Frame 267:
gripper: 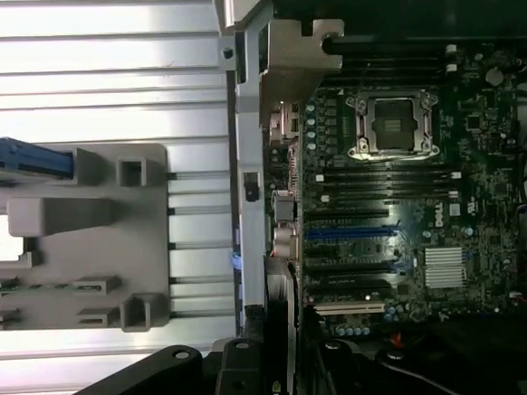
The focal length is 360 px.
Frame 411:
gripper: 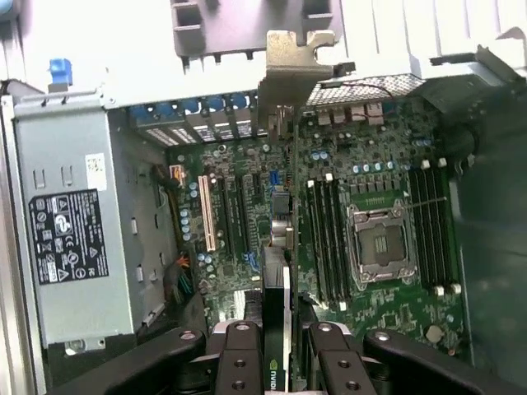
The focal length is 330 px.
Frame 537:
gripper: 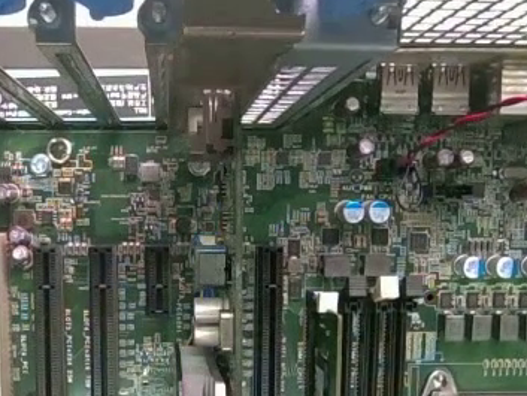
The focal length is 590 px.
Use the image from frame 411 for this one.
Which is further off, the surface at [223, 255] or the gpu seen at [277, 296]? surface at [223, 255]
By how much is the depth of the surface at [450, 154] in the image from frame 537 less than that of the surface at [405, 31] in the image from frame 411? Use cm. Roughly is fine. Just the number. 19
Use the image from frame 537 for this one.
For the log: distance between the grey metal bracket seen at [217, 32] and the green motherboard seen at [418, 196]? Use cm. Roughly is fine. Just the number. 14
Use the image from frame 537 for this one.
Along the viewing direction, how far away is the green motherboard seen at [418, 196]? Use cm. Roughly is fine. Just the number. 23
